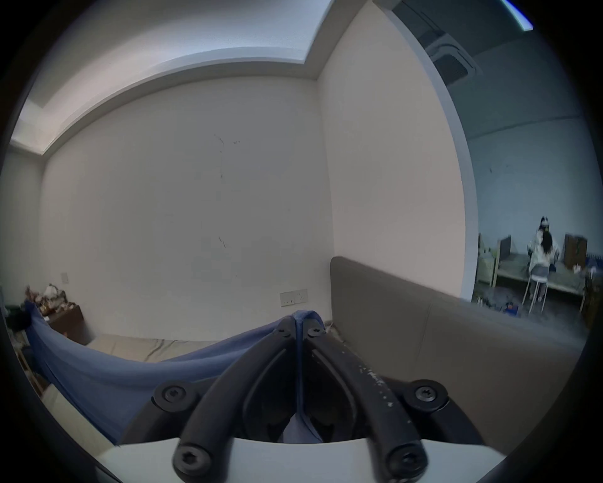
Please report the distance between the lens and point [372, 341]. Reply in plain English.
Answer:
Roughly 0.638 m.
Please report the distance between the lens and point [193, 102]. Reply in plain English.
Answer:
Roughly 0.822 m.
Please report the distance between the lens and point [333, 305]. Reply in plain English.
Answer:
Roughly 1.074 m.
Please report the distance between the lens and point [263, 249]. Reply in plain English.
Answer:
Roughly 1.023 m.
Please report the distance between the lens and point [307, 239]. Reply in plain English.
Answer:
Roughly 1.084 m.
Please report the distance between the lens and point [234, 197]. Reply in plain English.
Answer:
Roughly 0.959 m.
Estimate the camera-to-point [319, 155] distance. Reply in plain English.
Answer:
That's 1.065 m.
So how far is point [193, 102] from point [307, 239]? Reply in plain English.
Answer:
Around 1.246 m.
